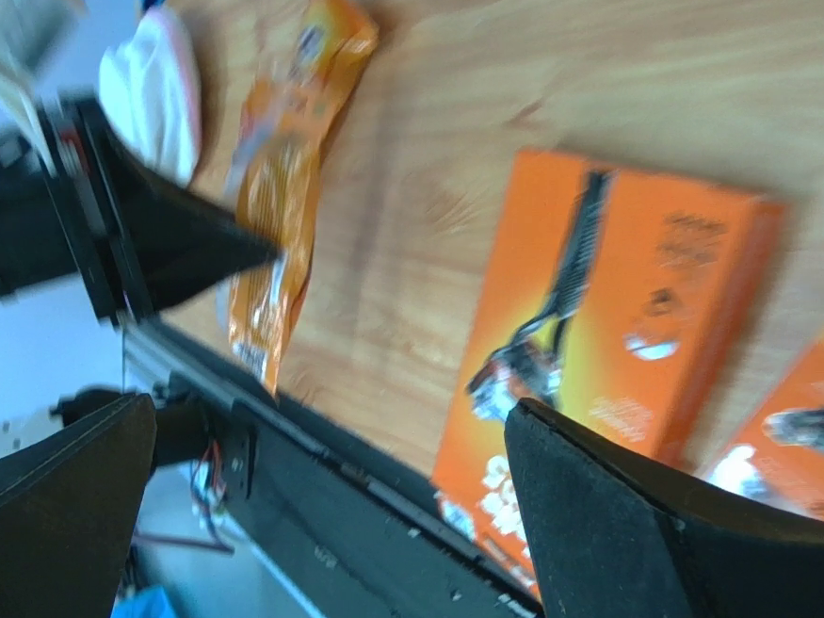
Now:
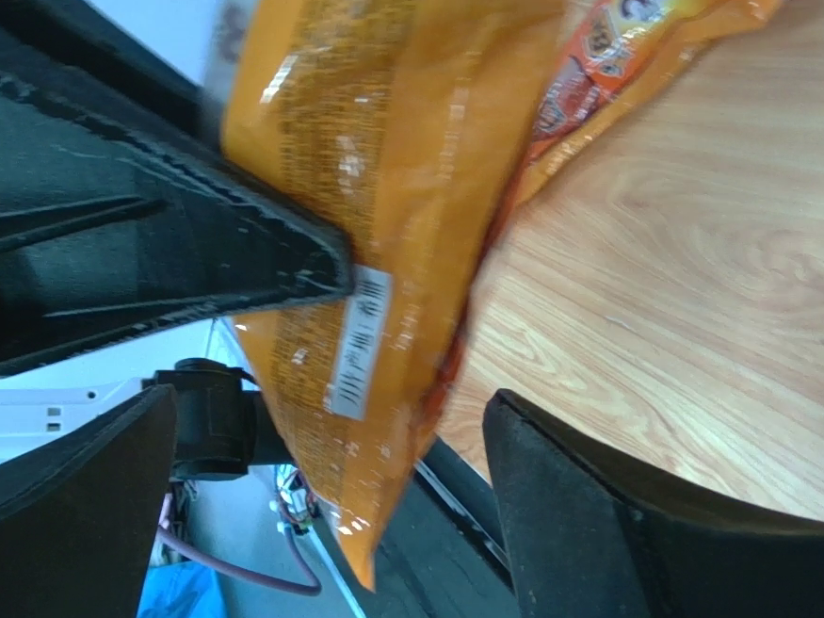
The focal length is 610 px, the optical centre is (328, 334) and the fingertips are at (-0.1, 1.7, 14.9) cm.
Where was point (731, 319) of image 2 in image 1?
[412, 236]
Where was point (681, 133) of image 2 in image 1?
[366, 124]
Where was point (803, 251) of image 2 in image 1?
[434, 180]
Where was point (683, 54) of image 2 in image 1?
[352, 73]
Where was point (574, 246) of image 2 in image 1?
[331, 218]
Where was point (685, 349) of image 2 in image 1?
[398, 266]
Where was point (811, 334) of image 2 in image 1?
[448, 230]
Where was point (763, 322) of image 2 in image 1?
[427, 232]
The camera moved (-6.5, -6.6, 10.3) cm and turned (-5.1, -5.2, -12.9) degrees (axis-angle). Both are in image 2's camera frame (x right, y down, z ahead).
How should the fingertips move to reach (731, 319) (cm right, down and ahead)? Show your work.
Same point in image 1: (412, 236)
Lens distortion: small
Without the rotation = (412, 236) rotated by (5.1, 5.2, 12.9) degrees = (498, 206)
Disparity in x = 498 − 731 = -233 px
Pixels from centre = 498 − 328 = 170 px
Depth = (focal length × move right − pixels from centre × move ahead) ÷ disparity = (610 × (-6.5) − 170 × 10.3) ÷ (-233) = (-3965 − 1751) ÷ (-233) = -5716 ÷ (-233) = 24.5 cm
Right of the camera ≈ 16.4 cm
Down from the camera ≈ -0.6 cm
From the fingertips = (right, down, depth) − fingertips = (16.4, -0.6, 24.5) − (-0.1, 1.7, 14.9) = (16.5, -2.3, 9.6) cm
Is that point where the fingertips would close? no
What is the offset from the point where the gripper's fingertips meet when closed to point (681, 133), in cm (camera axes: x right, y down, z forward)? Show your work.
Same point in image 1: (366, 124)
Lens distortion: small
Without the rotation = (366, 124) rotated by (5.1, 5.2, 12.9) degrees = (479, 79)
Disparity in x = 479 − 681 = -202 px
Pixels from centre = 479 − 328 = 151 px
Depth = (focal length × move right − pixels from centre × move ahead) ÷ disparity = (610 × (-6.5) − 151 × 10.3) ÷ (-202) = (-3965 − 1555.3) ÷ (-202) = -5520.3 ÷ (-202) = 27.3 cm
Right of the camera ≈ 16.0 cm
Down from the camera ≈ -9.1 cm
From the fingertips = (right, down, depth) − fingertips = (16.0, -9.1, 27.3) − (-0.1, 1.7, 14.9) = (16.1, -10.8, 12.4) cm
Is that point where the fingertips would close? no
